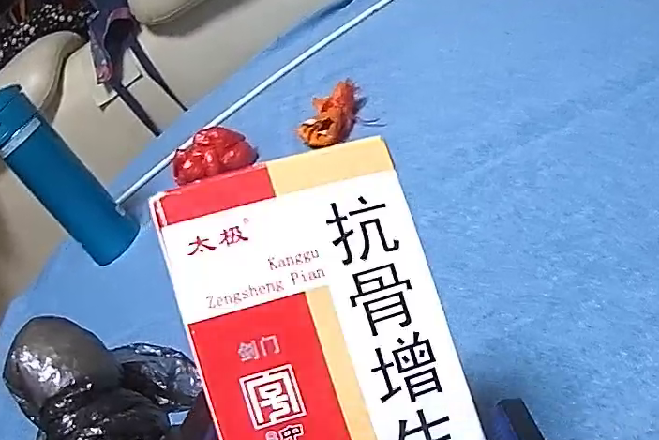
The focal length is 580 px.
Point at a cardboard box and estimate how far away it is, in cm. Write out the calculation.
Pixel: (346, 422)
Opposite edges: (209, 404), (447, 328)
Size in pixels = √((447 - 209)² + (404 - 328)²) = 250 px
Real size ≈ 4.4 cm
Distance from the camera = focal length × real size / size in pixels = 580 × 4.4 / 250 = 10.2 cm
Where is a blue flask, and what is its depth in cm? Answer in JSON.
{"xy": [7, 122], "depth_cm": 48.2}
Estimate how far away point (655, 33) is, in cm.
36.8
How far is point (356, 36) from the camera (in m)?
0.689
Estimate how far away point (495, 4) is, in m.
0.547
